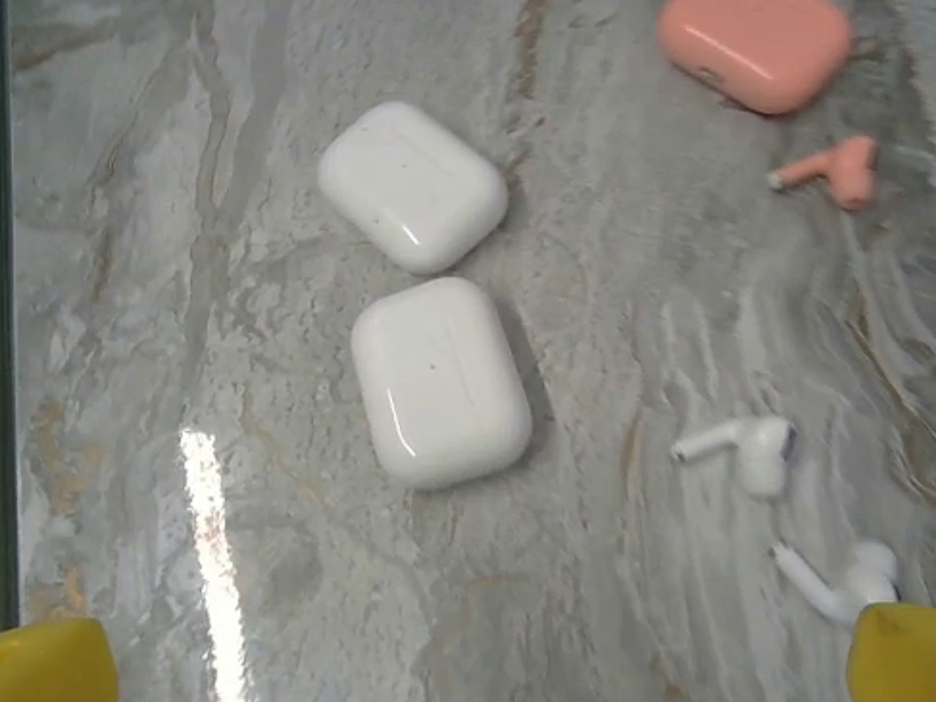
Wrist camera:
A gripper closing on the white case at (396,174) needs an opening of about 5.7 centimetres.
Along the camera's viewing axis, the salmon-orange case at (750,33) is 24.3 centimetres out.
